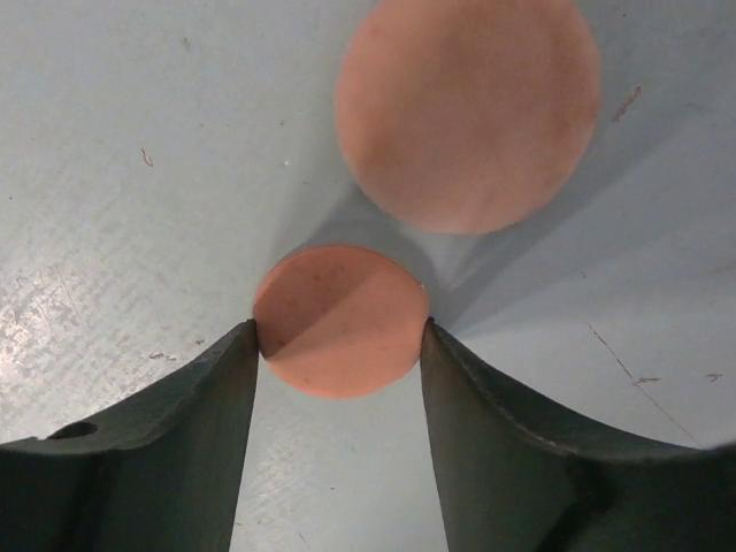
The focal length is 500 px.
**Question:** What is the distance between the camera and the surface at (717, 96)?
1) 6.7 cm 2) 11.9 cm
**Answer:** 2

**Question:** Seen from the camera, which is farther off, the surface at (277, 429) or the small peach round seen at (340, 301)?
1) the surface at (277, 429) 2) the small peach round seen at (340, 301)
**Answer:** 1

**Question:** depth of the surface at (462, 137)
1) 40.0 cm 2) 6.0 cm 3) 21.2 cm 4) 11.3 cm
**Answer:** 4

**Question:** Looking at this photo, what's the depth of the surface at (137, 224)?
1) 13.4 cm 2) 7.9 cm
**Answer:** 1

